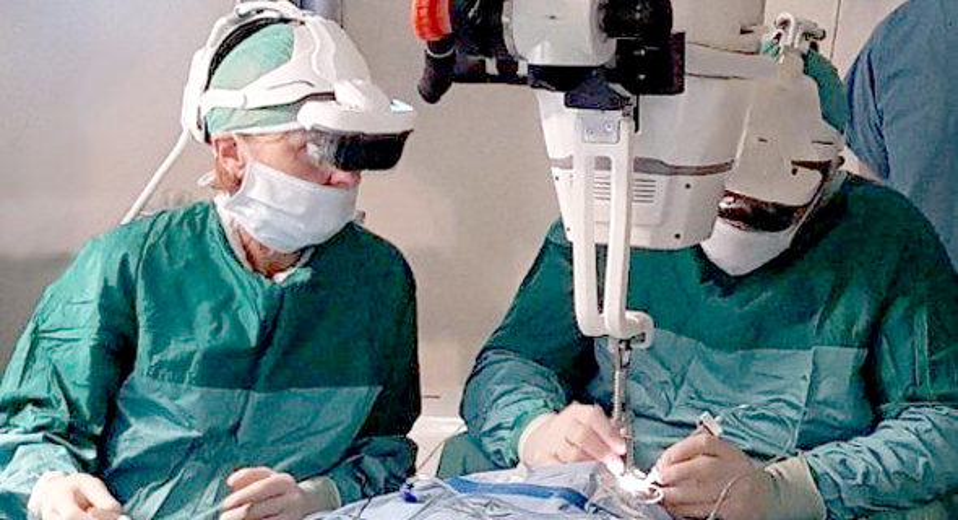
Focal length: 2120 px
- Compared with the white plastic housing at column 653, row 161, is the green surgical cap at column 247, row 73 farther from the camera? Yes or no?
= Yes.
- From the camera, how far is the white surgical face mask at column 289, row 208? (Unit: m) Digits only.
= 2.32
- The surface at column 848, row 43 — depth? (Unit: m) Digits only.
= 3.05
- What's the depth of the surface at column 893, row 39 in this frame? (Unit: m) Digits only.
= 2.81
